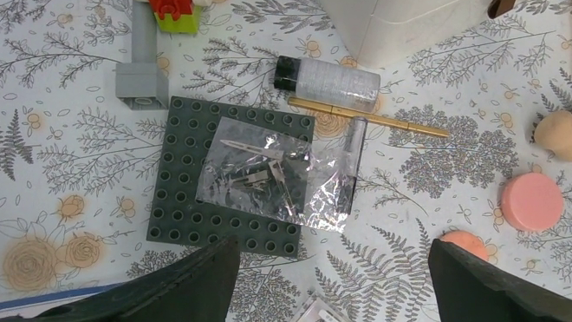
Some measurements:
When the dark-grey baseplate is spotted after the pink disc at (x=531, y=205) during a straight side-to-side glance across the photo, toward which side, left or right, is the glance moving?
a: right
b: left
b
Would a leftward swipe starting at the dark-grey baseplate, as seen by the camera, head toward the pink disc?
a: no
b: yes
a
